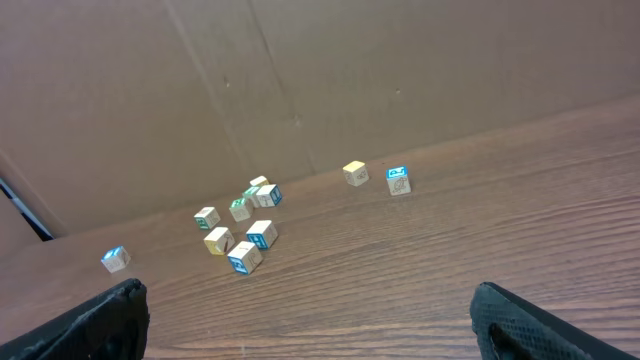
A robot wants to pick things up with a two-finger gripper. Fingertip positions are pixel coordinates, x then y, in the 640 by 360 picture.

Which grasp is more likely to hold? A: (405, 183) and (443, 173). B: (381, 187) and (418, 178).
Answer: B

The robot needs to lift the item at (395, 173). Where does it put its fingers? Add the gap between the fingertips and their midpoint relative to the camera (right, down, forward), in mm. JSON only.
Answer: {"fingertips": [[383, 189], [417, 183]], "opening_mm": 51, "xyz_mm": [125, 12, 488]}

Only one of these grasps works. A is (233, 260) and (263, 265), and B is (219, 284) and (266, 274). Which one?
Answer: A

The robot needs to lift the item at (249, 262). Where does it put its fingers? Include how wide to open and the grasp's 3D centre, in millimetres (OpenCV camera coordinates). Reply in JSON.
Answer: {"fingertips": [[226, 268], [270, 256]], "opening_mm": 68, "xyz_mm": [-96, 117, 450]}

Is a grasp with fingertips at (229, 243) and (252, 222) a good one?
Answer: No

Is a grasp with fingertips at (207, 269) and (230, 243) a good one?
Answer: No

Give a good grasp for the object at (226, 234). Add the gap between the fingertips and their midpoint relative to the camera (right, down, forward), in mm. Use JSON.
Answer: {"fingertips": [[207, 260], [237, 232]], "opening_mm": 68, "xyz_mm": [-150, 107, 515]}

